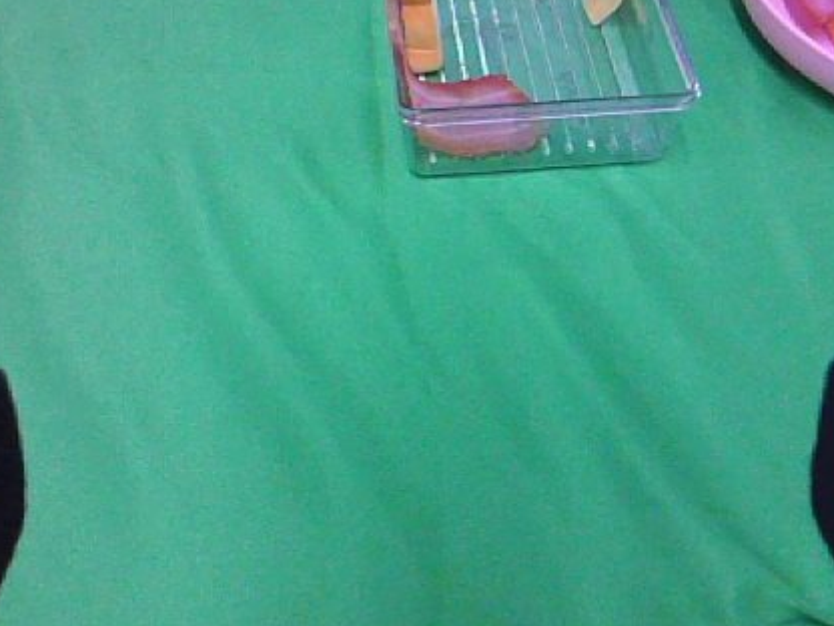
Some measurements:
Figure out the distance from the fingertips to the green cloth near (377, 430). Give it in centimetres. Tell me briefly.
Answer: approx 26.8 cm
